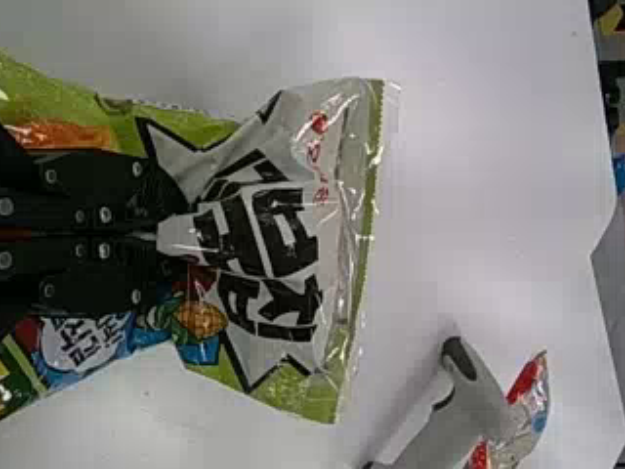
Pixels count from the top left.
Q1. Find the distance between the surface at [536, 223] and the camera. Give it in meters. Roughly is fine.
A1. About 0.45 meters.

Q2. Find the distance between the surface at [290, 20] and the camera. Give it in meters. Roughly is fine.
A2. About 0.23 meters.

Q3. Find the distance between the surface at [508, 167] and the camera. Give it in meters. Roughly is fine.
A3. About 0.39 meters.

